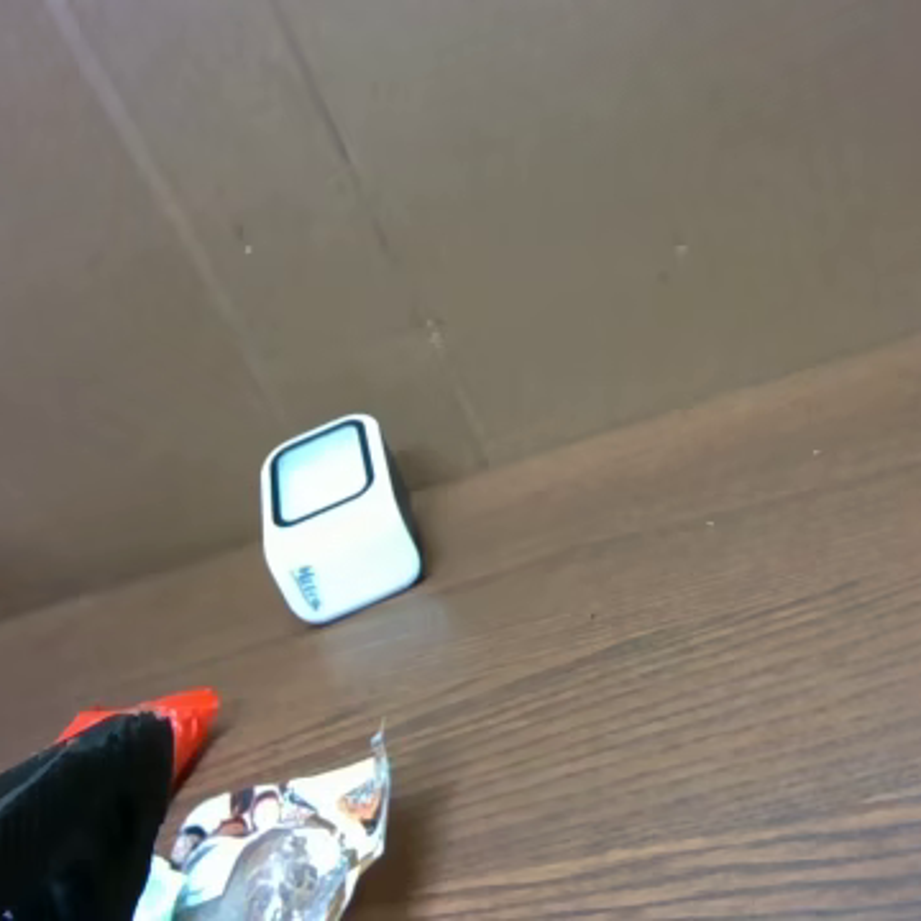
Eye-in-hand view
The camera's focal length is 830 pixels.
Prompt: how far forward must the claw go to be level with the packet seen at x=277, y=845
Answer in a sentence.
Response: Along the tool axis, the packet seen at x=277, y=845 sits beyond the tool tip by 16.2 centimeters.

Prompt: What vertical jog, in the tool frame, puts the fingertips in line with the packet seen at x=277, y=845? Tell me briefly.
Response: Go 20.6 centimeters down.

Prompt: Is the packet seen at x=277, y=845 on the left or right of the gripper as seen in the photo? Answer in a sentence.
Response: Aligning the TCP with the packet seen at x=277, y=845 requires a shift to the left.

